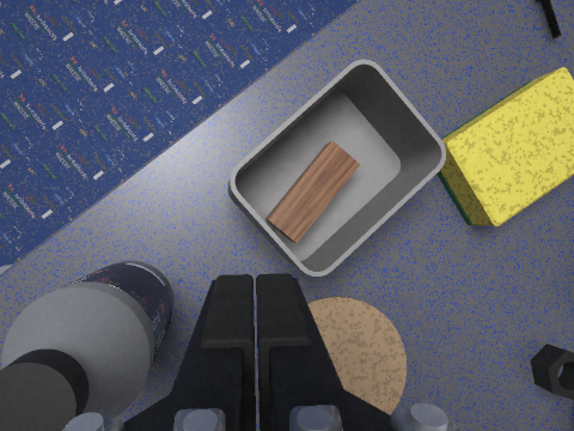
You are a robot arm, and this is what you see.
> Aligning with the bin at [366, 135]. Lateral correction? Vertical correction? Roughly is fine.
Right: 82 millimeters and up: 48 millimeters.
> How far forward, along the gripper's axis, is the surface at [523, 36] from the tips of the jaws? Roughly is fine.
214 millimeters.
> Which is the shorter reach from the fingertips, the block at [312, 192] or the sponge at [520, 149]?
The block.
> Horizontal alignment with the coaster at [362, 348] requires moving which way, left or right?
Right.
> Let me know the depth of the coaster. Roughly is fine.
286 millimeters.
> Must the jaws be moved left so they line up with the nut? Reply YES or NO.
NO.
> What's the left-right, up-down, front-back correction to get the jaws on the bottle? Roughly is fine.
Left: 64 millimeters, down: 29 millimeters and forward: 28 millimeters.
